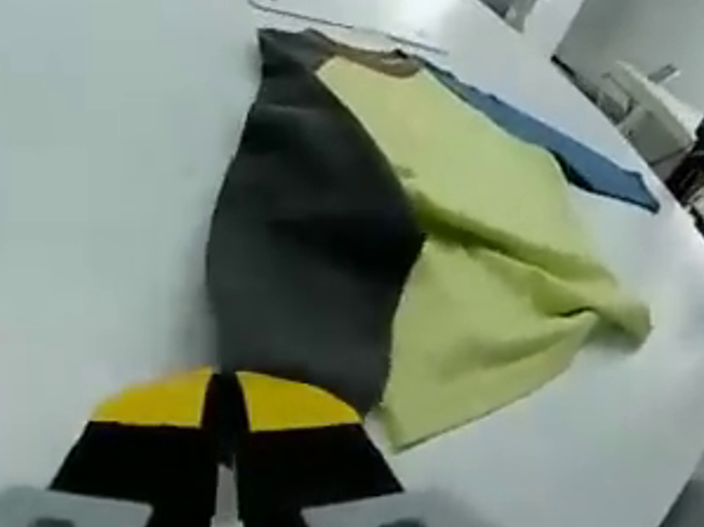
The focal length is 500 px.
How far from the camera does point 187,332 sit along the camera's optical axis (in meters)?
0.20

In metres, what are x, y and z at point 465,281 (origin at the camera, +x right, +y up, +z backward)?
(0.071, -0.013, -0.306)

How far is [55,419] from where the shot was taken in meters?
0.15

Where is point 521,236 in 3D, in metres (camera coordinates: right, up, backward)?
(0.125, 0.015, -0.351)

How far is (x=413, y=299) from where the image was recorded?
0.27 metres

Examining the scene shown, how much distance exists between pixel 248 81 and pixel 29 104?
6.58 inches

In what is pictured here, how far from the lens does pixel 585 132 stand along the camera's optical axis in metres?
0.69

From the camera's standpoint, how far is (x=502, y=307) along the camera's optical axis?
0.31 meters

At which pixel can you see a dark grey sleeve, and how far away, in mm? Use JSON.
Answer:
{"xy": [309, 229], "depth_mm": 252}

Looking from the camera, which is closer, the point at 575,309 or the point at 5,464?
the point at 5,464

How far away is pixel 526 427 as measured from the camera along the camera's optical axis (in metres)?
0.26

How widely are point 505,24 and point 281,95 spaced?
0.86m

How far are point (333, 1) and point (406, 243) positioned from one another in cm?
42.7

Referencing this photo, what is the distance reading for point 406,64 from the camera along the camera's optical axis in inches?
19.18

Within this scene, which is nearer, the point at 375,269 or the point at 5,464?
the point at 5,464

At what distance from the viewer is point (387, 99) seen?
0.41m

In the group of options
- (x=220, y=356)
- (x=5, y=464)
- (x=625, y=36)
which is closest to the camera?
(x=5, y=464)

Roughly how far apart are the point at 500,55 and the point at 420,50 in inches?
9.94
